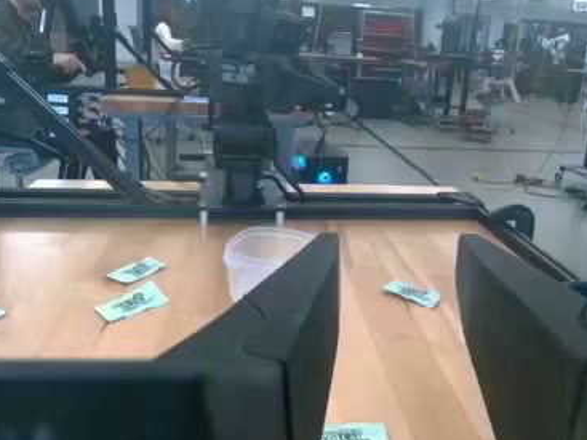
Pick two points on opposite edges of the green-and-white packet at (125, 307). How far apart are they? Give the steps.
Actual span ≈ 5.8 cm
Edges: (106, 317), (160, 291)
Span in the image = √((160 - 106)² + (317 - 291)²) = 60 px
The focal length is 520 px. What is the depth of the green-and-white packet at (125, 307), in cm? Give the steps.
Distance from the camera = focal length × actual span / span in the image = 520 × 5.8 / 60 = 50.3 cm
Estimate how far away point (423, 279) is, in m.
0.60
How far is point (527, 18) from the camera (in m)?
5.08
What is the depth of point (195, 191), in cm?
82.5
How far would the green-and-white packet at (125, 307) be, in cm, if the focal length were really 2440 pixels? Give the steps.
Distance from the camera = focal length × actual span / span in the image = 2440 × 5.8 / 60 = 235.9 cm
